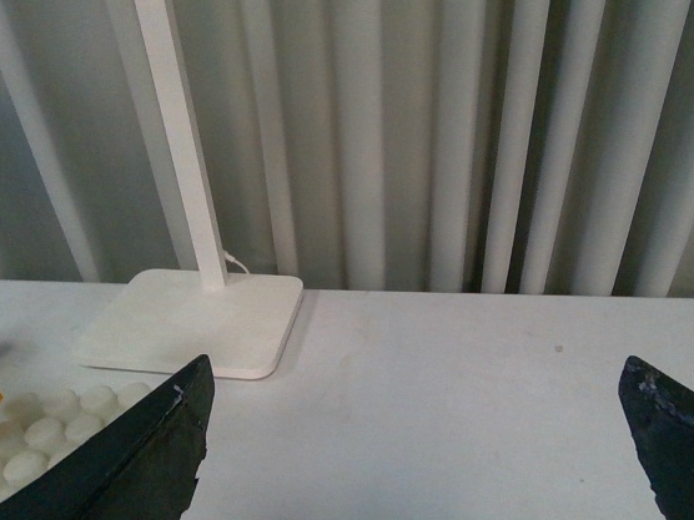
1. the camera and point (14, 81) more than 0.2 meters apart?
yes
